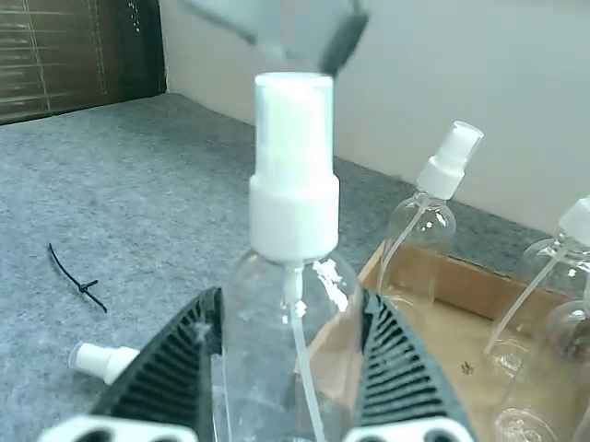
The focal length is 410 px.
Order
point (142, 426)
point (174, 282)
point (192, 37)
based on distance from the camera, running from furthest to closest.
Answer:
point (192, 37)
point (174, 282)
point (142, 426)

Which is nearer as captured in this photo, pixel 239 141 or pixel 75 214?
pixel 75 214

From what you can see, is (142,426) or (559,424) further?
(559,424)

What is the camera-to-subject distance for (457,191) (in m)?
0.471

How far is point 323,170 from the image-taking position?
0.100 m

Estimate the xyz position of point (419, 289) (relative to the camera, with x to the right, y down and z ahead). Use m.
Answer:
(0.078, 0.046, 0.284)

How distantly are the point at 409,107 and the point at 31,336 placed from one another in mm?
410

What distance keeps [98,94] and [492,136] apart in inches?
22.37

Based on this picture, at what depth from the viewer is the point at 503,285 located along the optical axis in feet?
0.967

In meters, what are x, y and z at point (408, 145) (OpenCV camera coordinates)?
(0.121, -0.090, 0.487)

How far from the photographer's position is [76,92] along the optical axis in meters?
0.622

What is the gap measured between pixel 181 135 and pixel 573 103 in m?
0.457

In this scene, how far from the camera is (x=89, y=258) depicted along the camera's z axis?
0.339 m

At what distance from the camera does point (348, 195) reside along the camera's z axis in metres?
0.462

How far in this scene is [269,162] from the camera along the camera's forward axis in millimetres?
98

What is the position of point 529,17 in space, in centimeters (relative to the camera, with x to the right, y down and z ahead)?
(19.9, -18.2, 37.0)

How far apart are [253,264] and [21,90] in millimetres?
622

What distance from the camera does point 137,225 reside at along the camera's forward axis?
383mm

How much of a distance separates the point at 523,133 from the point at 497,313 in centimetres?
20.0

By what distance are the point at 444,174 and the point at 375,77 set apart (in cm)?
28.1

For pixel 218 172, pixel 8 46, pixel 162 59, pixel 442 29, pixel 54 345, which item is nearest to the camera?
pixel 54 345

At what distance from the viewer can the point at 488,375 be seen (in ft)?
0.879

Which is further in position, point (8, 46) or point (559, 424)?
point (8, 46)
